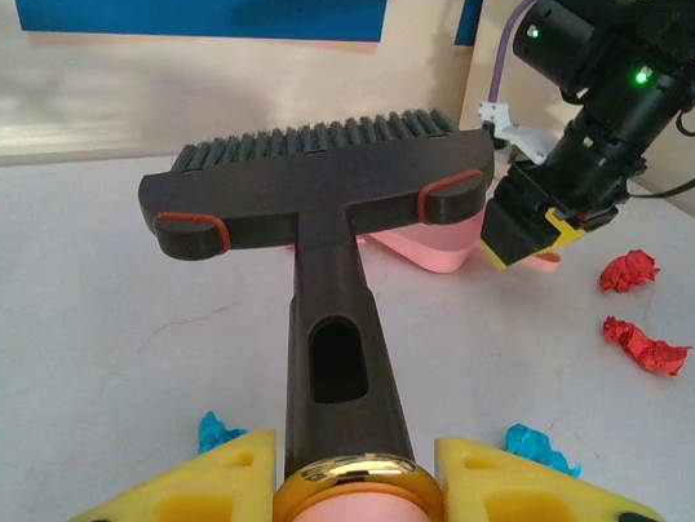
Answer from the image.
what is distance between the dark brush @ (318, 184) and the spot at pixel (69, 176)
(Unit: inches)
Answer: That's roughly 18.3 in.
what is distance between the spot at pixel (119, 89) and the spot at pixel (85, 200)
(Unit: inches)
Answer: That's roughly 6.0 in.
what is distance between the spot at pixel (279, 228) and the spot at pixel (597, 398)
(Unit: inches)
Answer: That's roughly 12.9 in.
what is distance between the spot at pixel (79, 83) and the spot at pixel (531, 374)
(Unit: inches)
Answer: That's roughly 21.7 in.
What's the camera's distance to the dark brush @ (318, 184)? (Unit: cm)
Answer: Somewhere near 18.7 cm.
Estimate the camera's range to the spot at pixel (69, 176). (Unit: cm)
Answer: Approximately 54.9 cm.
